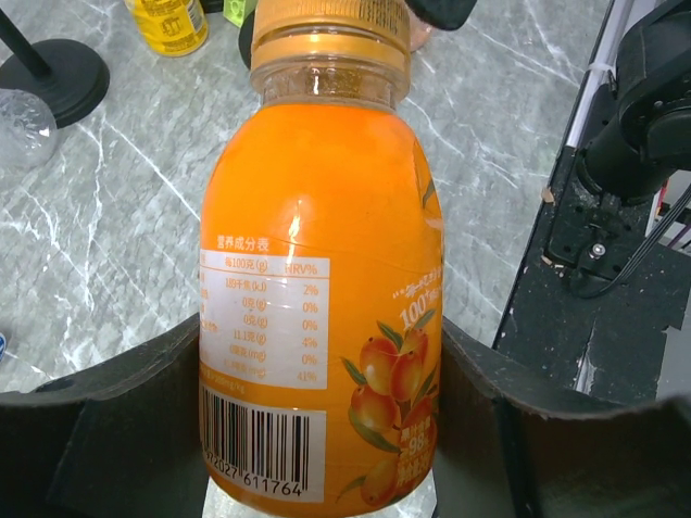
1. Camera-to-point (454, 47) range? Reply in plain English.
Point (454, 47) sits about 443 mm away.
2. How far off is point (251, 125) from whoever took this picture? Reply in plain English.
Depth: 96 mm.
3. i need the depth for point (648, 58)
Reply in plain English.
Depth: 265 mm.
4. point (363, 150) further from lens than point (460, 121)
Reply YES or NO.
NO.
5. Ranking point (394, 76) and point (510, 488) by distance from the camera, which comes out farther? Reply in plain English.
The more distant is point (394, 76).
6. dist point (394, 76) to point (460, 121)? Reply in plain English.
~334 mm
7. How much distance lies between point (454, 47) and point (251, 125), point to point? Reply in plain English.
Close to 419 mm.
